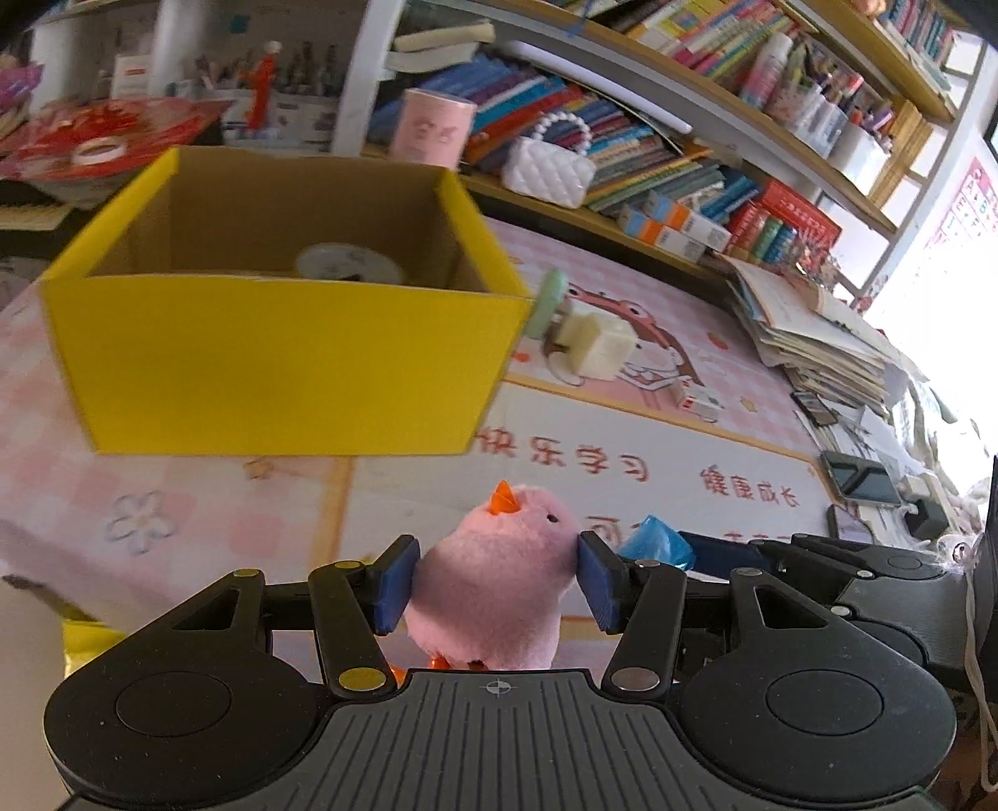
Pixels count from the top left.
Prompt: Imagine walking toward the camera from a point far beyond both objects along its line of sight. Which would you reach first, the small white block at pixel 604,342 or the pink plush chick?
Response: the small white block

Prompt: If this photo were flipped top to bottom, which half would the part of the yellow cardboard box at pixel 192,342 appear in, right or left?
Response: left

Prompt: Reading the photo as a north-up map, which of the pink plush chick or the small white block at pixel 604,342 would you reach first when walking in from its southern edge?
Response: the pink plush chick

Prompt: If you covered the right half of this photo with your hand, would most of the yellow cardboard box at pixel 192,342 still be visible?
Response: yes

